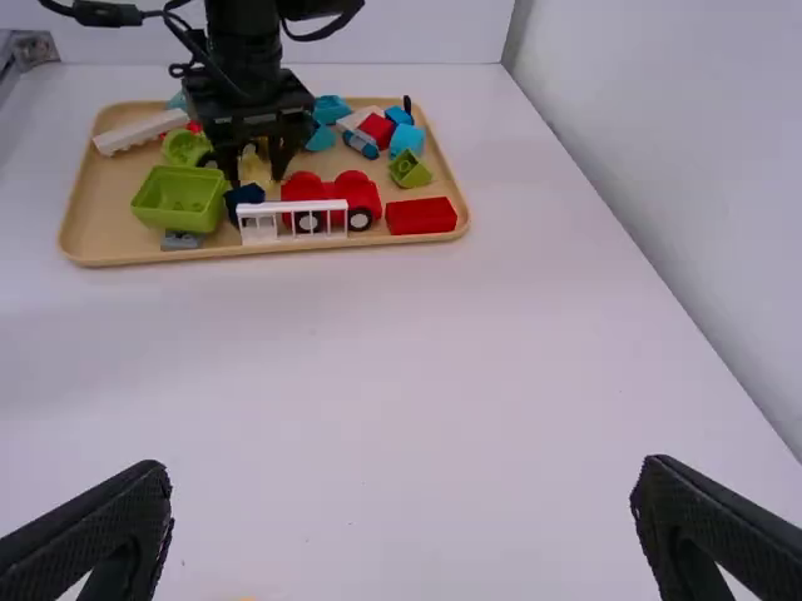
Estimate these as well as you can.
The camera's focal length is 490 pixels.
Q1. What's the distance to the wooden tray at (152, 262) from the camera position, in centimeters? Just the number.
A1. 43.0

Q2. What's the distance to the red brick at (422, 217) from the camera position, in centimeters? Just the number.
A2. 47.4

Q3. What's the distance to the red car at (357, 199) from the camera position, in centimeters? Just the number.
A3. 46.6

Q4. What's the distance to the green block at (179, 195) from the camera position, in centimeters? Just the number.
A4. 44.8

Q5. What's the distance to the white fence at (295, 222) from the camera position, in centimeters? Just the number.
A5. 44.6

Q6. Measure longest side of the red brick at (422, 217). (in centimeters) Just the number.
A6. 6.9

